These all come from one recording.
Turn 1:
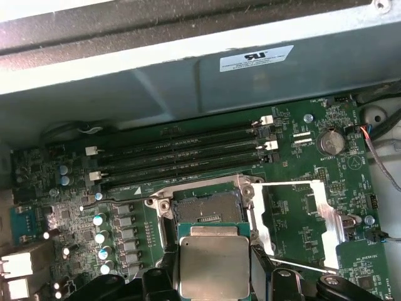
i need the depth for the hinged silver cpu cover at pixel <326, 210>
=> The depth is 15.8 centimetres.
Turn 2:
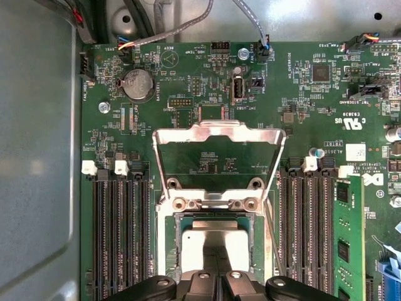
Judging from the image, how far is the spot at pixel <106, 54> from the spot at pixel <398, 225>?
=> The distance is about 22.8 centimetres.
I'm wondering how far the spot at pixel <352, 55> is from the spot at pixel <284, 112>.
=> They're about 6.0 centimetres apart.
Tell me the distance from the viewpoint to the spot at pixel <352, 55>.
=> About 16.5 centimetres from the camera.
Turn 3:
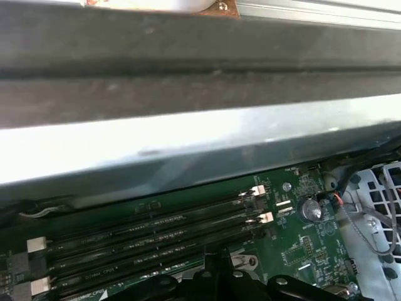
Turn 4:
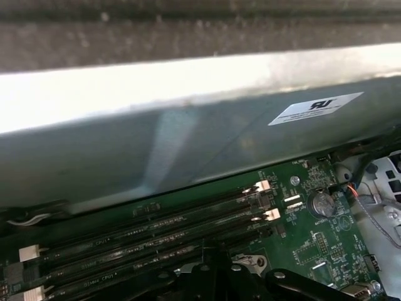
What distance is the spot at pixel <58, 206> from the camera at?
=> 13.2 centimetres.
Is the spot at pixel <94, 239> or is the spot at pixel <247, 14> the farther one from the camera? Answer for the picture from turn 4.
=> That would be the spot at pixel <94, 239>.
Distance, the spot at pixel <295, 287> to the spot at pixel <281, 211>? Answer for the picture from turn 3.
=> They're about 11.8 centimetres apart.
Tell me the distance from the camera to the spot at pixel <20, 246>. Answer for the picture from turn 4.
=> Somewhere near 13.9 centimetres.
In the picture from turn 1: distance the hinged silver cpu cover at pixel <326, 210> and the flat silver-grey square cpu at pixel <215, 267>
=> It comes to 7.9 centimetres.
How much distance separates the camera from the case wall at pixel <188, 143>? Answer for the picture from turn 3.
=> About 2.9 centimetres.
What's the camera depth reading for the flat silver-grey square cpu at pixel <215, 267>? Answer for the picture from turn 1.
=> It's 14.4 centimetres away.
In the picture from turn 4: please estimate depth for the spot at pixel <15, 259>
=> Approximately 13.6 centimetres.
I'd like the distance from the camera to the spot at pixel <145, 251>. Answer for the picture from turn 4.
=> About 15.4 centimetres.
